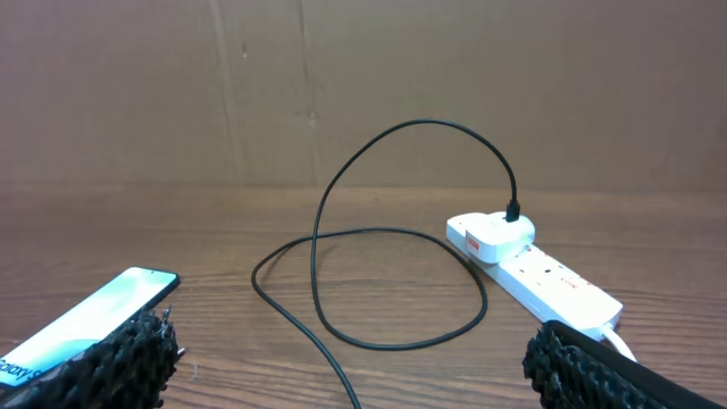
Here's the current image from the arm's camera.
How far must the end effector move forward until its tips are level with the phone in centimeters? 25.1 cm
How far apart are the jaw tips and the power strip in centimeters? 30.1 cm
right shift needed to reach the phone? no
